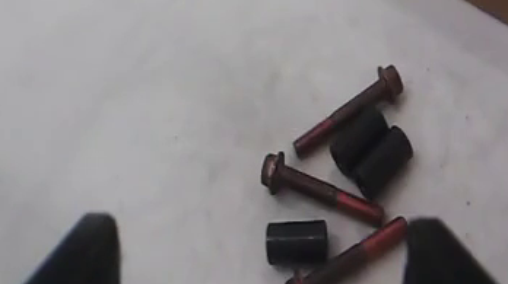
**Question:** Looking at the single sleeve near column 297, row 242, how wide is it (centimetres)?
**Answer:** 2.1cm

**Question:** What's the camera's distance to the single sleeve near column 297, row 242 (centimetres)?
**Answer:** 37.4cm

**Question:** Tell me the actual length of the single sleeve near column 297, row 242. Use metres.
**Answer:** 0.031m

